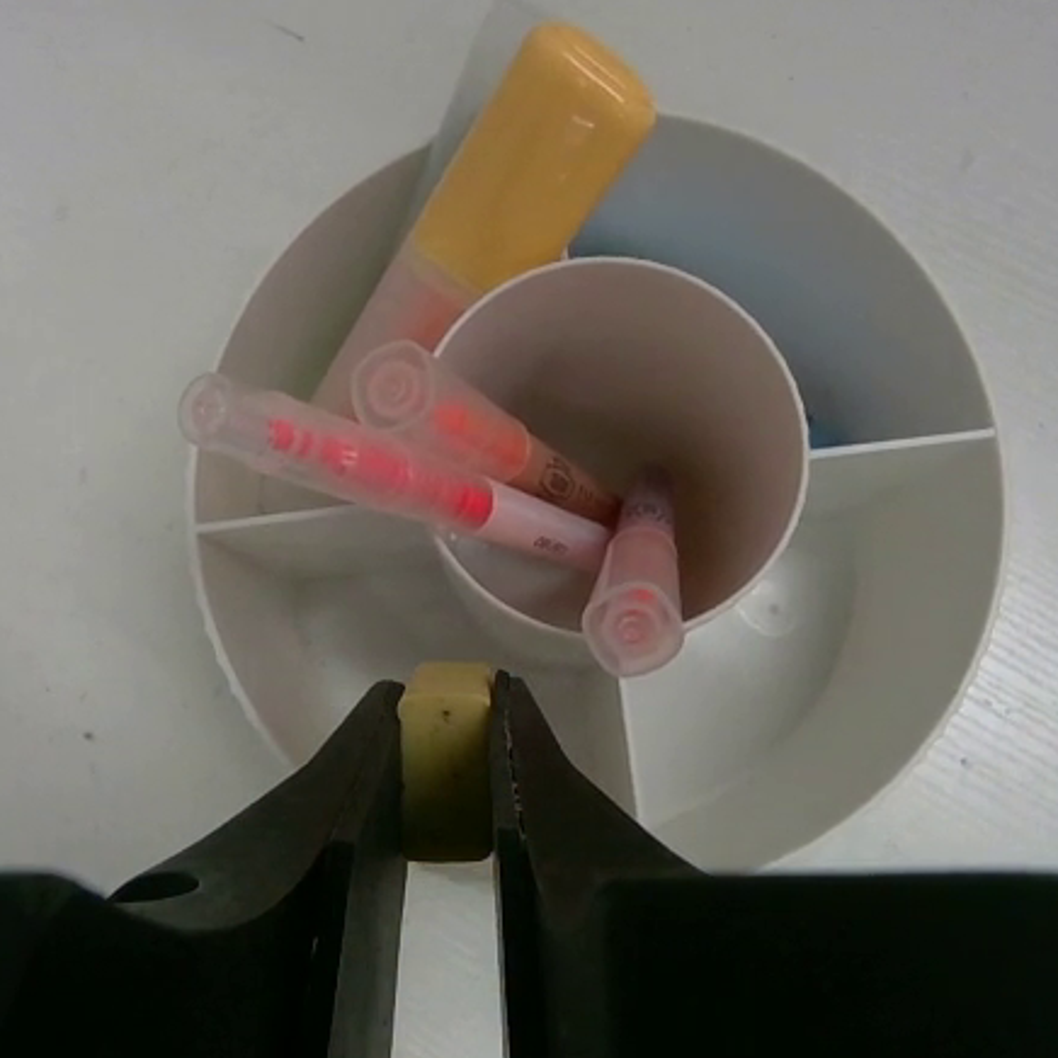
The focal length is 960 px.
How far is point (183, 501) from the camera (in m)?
0.264
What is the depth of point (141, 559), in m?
0.262
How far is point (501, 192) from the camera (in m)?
0.151
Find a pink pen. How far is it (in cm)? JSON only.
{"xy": [306, 447], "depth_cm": 10.7}
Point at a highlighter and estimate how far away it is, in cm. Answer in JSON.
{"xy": [566, 120], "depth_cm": 14.2}
